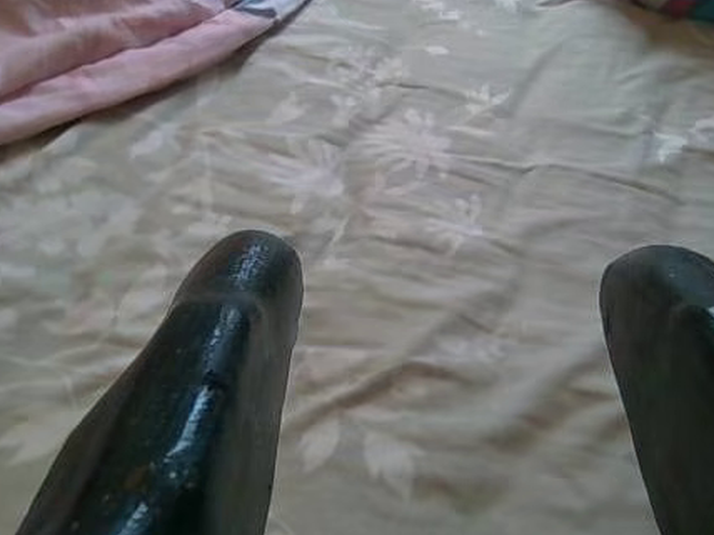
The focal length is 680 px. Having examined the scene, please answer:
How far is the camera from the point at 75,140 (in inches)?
20.56

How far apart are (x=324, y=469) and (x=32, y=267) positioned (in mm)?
232

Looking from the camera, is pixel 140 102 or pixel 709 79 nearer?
pixel 140 102

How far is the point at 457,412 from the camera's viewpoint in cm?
40.8

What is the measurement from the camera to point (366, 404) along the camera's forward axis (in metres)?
0.406

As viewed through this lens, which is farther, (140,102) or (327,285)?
(140,102)

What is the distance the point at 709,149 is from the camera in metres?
0.628

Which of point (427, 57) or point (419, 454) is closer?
point (419, 454)

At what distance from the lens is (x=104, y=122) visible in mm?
541

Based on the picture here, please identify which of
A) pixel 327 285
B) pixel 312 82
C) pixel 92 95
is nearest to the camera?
pixel 327 285

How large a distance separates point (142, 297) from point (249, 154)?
16.0cm

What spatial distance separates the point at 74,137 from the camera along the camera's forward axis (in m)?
0.524

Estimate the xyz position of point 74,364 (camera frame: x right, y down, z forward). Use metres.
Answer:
(-0.165, 0.056, 0.405)

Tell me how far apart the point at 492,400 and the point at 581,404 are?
58 mm

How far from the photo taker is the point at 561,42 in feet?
2.382

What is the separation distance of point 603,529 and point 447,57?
0.482 m

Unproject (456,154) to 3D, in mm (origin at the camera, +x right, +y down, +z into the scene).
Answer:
(86, -99, 579)

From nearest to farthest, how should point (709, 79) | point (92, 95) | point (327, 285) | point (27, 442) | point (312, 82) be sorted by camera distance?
point (27, 442)
point (327, 285)
point (92, 95)
point (312, 82)
point (709, 79)

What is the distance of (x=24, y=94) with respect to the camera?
52.9 centimetres

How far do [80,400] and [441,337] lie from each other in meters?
0.219

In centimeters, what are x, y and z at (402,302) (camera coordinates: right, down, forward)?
(3.1, 2.4, 46.1)

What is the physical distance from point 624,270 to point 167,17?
23.42 inches

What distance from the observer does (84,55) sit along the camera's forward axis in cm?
55.7
